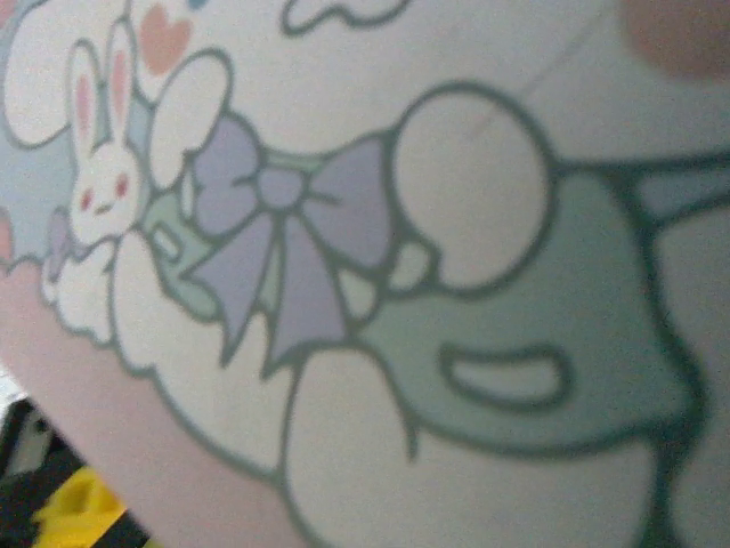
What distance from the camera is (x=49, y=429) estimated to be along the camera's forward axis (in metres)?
0.182

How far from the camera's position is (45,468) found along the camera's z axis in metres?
0.155

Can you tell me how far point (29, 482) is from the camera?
0.153m

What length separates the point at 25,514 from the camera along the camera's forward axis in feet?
0.486

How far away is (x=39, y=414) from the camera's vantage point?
0.598 ft
